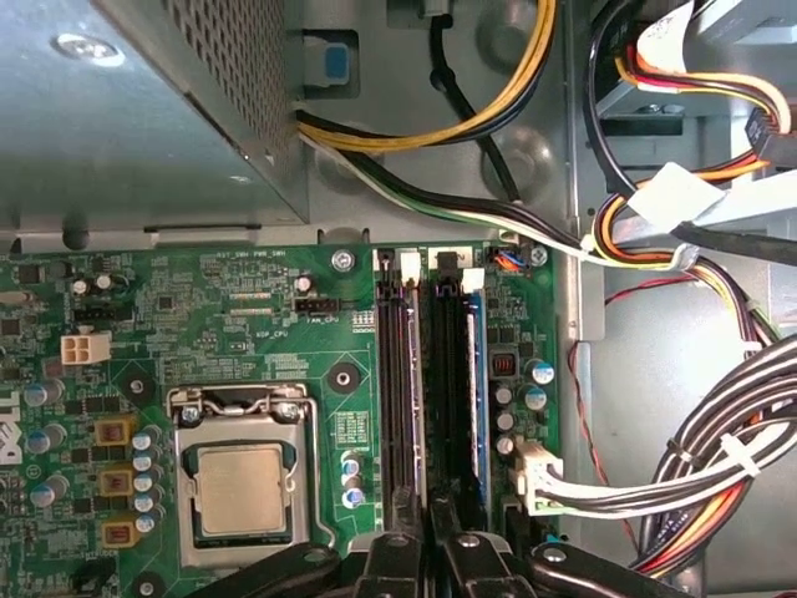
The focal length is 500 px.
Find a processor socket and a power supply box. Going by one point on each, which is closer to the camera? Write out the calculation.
Processor socket: at (240, 490), depth ≈ 17.6 cm
Power supply box: at (125, 100), depth ≈ 6.7 cm
Compare the depths: 6.7 < 17.6
Closer: power supply box
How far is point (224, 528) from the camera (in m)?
0.176
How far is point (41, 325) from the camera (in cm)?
17.7
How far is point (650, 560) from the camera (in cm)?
13.9
